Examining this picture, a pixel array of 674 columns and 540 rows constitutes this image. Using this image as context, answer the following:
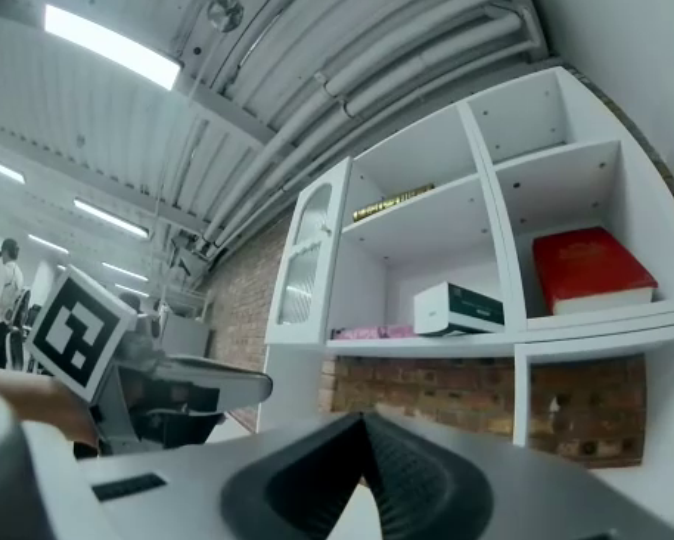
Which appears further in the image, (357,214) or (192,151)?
(192,151)

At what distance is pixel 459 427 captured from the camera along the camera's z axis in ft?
1.477

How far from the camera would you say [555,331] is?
0.203 meters

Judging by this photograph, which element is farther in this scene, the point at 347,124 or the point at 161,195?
the point at 161,195

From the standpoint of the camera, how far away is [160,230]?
3327mm

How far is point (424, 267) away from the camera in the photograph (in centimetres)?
67.4

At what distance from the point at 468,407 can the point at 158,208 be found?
3719 millimetres

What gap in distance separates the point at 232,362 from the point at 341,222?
1664 mm

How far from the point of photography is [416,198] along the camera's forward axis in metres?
0.480

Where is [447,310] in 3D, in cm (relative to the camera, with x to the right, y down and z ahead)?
(15.8, 5.6, 29.1)

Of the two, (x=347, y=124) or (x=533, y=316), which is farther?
(x=347, y=124)

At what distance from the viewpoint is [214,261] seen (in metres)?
3.531

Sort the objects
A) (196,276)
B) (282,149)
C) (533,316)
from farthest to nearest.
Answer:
(196,276) > (282,149) > (533,316)

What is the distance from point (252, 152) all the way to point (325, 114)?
33.31 inches

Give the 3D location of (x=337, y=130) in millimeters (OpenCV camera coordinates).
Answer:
(-12, -873, 1310)

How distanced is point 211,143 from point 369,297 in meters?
2.166

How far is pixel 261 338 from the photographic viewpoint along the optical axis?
4.796 ft

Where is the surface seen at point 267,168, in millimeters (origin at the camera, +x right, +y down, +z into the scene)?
(-638, -932, 1975)

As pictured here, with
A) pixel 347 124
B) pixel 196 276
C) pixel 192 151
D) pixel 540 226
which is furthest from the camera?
pixel 196 276

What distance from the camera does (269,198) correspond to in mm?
1949

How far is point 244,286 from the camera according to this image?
209.7 cm

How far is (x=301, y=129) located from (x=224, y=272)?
2.143m

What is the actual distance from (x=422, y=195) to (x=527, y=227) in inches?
11.70
